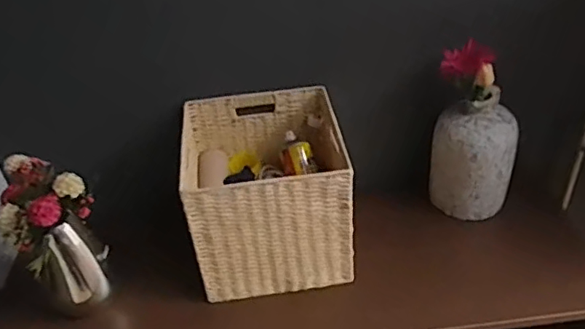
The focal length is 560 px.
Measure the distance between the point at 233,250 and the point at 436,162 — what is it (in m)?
0.49

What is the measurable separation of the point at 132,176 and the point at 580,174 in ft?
3.32

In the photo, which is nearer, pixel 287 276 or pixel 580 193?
pixel 287 276

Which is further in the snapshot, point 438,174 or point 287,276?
point 438,174

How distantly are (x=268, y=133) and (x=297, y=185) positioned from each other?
285 millimetres

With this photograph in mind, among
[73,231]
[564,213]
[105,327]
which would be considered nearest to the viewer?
[73,231]

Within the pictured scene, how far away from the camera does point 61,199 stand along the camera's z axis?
2.946 ft

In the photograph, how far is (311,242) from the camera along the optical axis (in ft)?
3.36

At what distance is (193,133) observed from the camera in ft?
3.86

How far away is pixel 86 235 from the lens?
3.371 feet

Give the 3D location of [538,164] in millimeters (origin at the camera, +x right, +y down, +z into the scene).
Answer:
(566, -1, 1282)

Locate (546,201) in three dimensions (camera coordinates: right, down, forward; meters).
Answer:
(0.601, 0.089, 1.318)

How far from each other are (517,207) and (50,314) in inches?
43.03

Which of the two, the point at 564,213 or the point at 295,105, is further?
the point at 564,213

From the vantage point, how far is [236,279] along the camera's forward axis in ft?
3.50

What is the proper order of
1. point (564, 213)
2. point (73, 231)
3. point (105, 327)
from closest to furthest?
point (73, 231), point (105, 327), point (564, 213)

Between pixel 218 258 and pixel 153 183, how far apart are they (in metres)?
0.22

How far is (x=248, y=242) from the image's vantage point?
1.01m

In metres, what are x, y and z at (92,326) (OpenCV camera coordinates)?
(-0.408, 0.330, 1.137)

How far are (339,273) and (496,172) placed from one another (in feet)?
1.26

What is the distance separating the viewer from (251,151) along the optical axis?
4.024 feet

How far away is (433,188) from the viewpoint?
126.3 centimetres

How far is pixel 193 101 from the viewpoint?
1.12 meters
